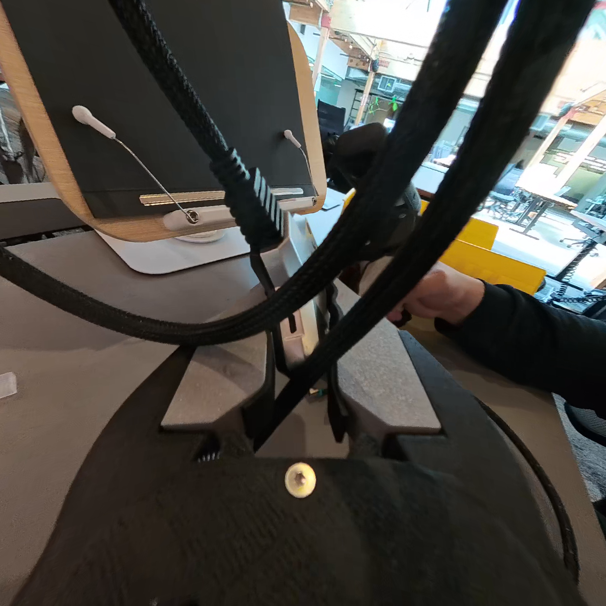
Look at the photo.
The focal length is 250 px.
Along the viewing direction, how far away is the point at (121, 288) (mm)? The depth is 264 mm.
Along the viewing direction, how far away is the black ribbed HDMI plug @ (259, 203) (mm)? The depth is 86 mm.
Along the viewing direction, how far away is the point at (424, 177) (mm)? The depth is 2236 mm.
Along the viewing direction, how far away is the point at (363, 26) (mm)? The depth is 4865 mm.
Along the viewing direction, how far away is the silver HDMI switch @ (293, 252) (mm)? The depth is 97 mm.
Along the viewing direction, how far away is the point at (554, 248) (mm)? The depth is 4212 mm.
